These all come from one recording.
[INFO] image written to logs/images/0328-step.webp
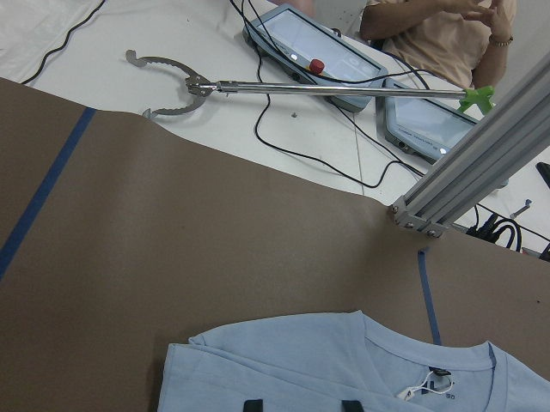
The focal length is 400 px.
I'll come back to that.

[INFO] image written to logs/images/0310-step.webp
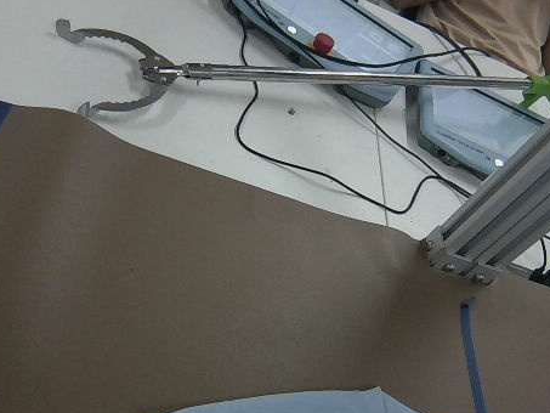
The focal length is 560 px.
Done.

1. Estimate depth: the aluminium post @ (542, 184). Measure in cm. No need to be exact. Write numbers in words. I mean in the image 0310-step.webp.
forty-two centimetres
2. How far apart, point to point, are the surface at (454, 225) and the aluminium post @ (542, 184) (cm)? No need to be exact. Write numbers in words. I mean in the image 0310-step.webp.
eight centimetres
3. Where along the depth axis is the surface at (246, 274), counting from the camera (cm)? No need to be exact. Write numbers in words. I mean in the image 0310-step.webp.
forty-one centimetres
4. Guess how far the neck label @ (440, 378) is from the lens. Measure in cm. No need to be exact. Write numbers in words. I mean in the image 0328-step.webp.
thirty-eight centimetres
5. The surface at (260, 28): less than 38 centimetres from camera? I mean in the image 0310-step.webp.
no
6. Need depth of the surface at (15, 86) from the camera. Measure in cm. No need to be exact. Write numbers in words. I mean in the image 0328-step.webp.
thirty-nine centimetres
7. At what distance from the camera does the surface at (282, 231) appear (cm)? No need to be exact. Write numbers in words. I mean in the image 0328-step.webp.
forty-two centimetres
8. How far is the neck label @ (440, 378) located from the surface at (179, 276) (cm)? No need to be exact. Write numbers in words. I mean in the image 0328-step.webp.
twenty-seven centimetres
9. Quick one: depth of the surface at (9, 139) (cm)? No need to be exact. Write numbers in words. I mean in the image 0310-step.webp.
forty centimetres
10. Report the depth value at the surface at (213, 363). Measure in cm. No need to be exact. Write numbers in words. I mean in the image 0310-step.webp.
thirty-five centimetres
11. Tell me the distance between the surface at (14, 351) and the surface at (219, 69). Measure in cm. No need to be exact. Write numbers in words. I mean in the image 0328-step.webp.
fifty-nine centimetres
